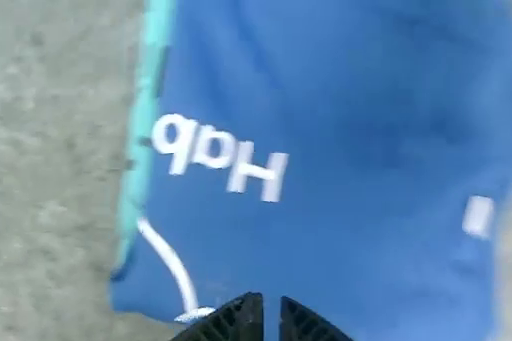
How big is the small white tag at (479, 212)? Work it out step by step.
Real size: about 2.0 cm
Endpoints: (475, 236), (482, 196)
Size in pixels = sqrt((482 - 475)^2 + (236 - 196)^2) = 41 px
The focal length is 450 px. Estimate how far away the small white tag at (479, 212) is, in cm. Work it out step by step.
Distance = focal length * real size / size in pixels = 450 * 2.0 / 41 = 22.0 cm
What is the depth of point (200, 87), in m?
0.18
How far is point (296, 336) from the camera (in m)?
0.11
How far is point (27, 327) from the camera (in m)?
0.20
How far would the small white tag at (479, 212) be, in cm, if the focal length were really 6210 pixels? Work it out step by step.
Distance = focal length * real size / size in pixels = 6210 * 2.0 / 41 = 302.9 cm
